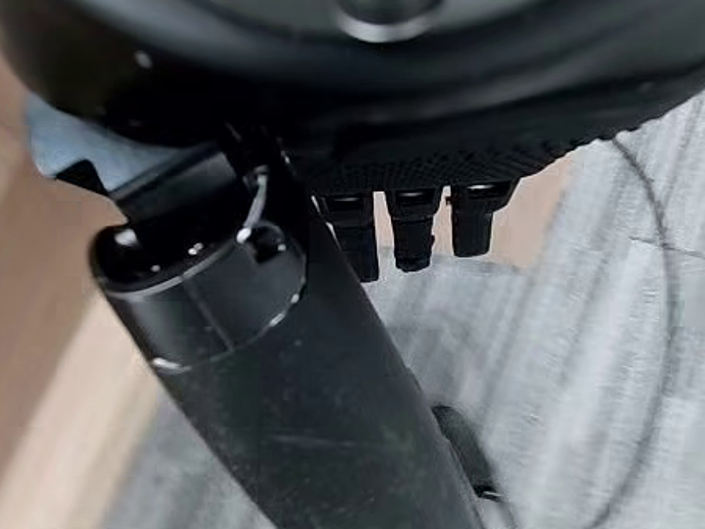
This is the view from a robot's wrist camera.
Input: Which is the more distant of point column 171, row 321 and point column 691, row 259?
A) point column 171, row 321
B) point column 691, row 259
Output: B
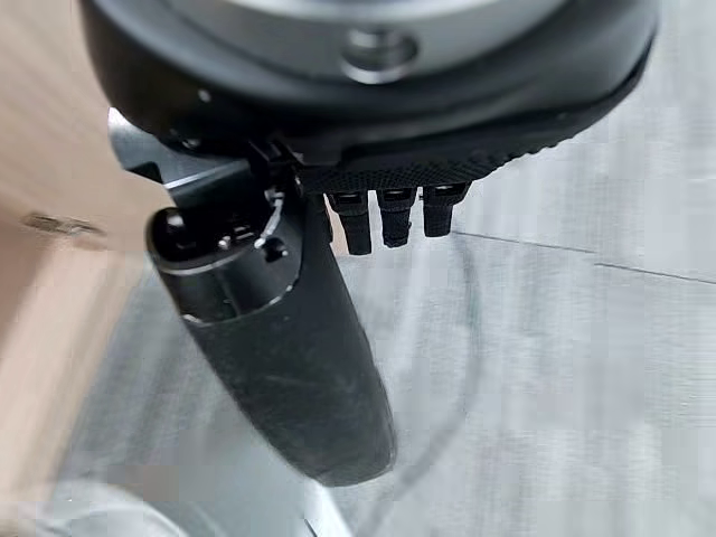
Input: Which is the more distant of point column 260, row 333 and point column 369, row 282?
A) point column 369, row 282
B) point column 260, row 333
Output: A
